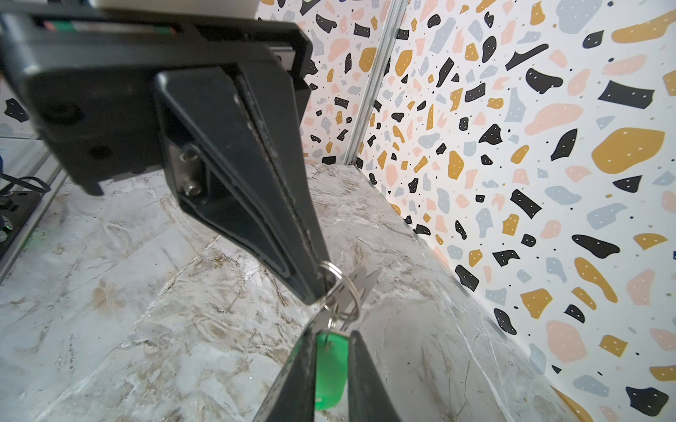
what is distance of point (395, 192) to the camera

about 73 cm

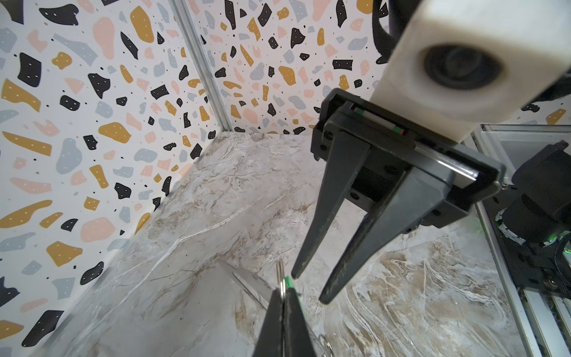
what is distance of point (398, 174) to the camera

about 11 cm

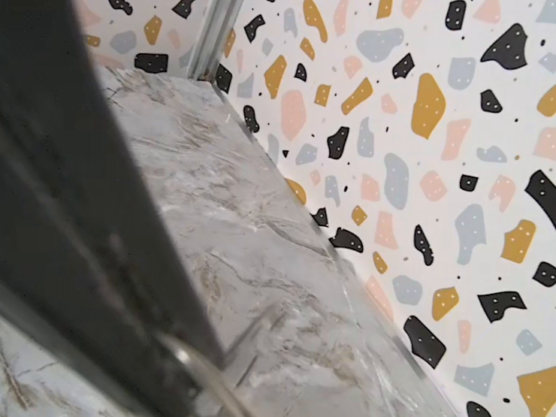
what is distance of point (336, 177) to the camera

about 67 cm

